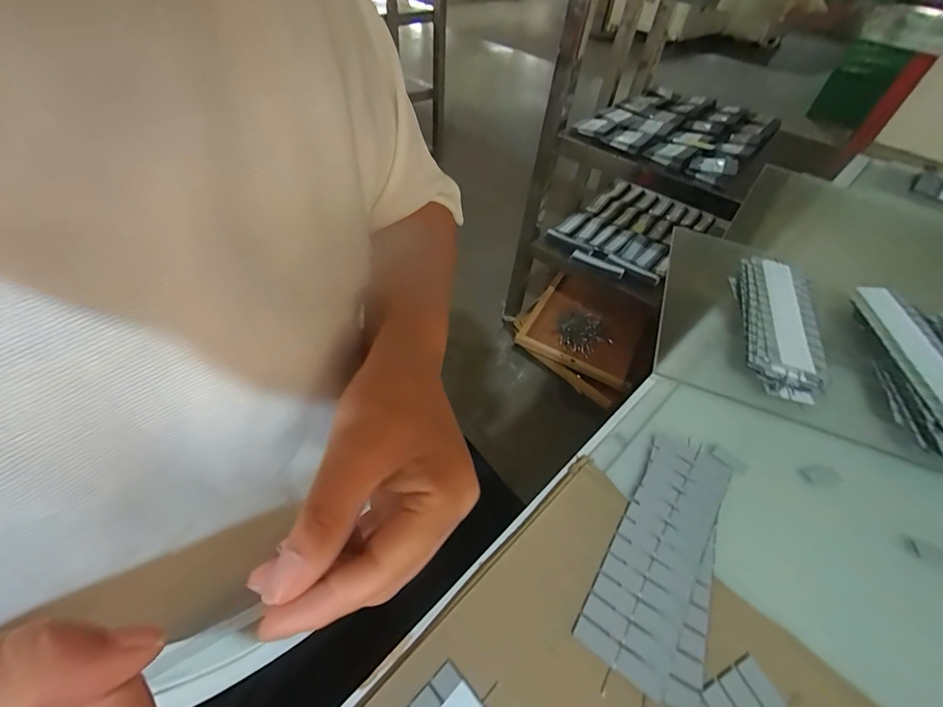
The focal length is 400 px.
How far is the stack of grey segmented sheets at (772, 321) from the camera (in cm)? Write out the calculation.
Opposite edges: (764, 258), (795, 402)
Actual size ~ 11.3 cm
Size in the image = sqrt((795 - 764)**2 + (402 - 258)**2) = 147 px
Distance from the camera = focal length * actual size / size in the image = 400 * 11.3 / 147 = 30.7 cm
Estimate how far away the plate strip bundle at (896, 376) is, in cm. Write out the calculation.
Opposite edges: (886, 288), (942, 456)
Actual size ~ 12.4 cm
Size in the image = sqrt((942 - 886)**2 + (456 - 288)**2) = 177 px
Distance from the camera = focal length * actual size / size in the image = 400 * 12.4 / 177 = 28.0 cm
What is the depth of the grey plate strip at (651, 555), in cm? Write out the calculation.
Opposite edges: (666, 434), (636, 686)
Actual size ~ 12.9 cm
Size in the image = sqrt((666 - 636)**2 + (686 - 434)**2) = 254 px
Distance from the camera = focal length * actual size / size in the image = 400 * 12.9 / 254 = 20.3 cm
